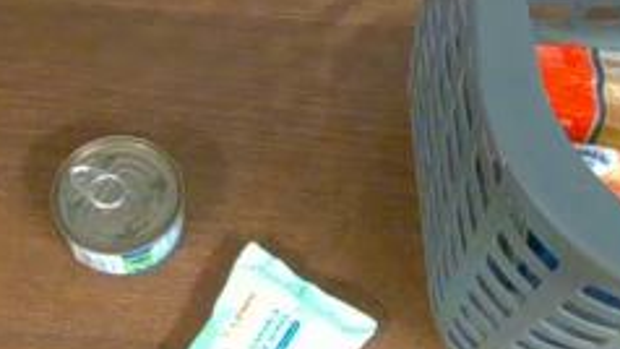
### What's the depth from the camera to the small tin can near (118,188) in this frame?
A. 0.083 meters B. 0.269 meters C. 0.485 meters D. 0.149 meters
C

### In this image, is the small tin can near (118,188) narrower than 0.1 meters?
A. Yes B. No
A

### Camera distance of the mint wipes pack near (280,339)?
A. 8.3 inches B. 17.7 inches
B

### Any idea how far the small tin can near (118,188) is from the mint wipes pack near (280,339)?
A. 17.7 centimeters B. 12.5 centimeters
B

